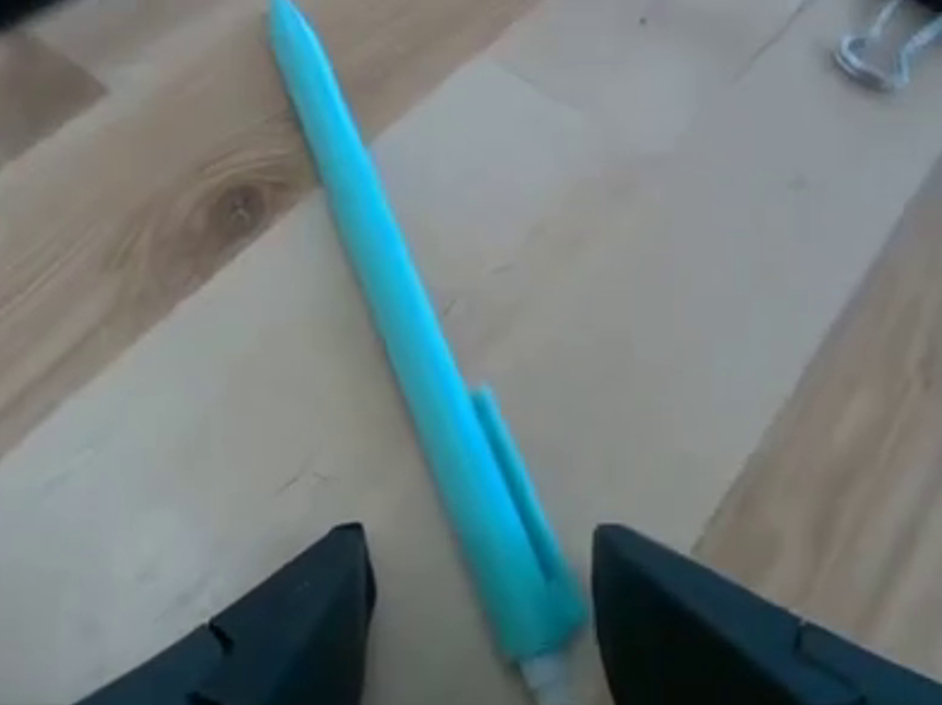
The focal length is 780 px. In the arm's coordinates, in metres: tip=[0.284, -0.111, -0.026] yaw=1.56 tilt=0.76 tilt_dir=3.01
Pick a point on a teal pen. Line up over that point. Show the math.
Teal pen: pixel (401, 332)
Where the gripper would land: (481, 566)
Offset right in the picture ≈ -0.012 m
Offset up in the picture ≈ 0.026 m
Picture right, in the arm's axes = (cos(yaw), sin(yaw)) = (cos(1.56), sin(1.56)) = (0.011, 1.000)
Picture up, in the arm's axes = (-sin(yaw), cos(yaw)) = (-1.000, 0.011)
Move = offset right × picture right + offset up × picture up = -0.012 × (0.011, 1.000) + 0.026 × (-1.000, 0.011) = (-0.026, -0.012) m
Target = tip + move = (0.284, -0.111) + (-0.026, -0.012) = (0.258, -0.123) m
Length of the move = √((-0.026)² + (-0.012)²) = 0.029 m
Already lined up (within 0.02 m)? 0.029 ≥ 0.02, so no
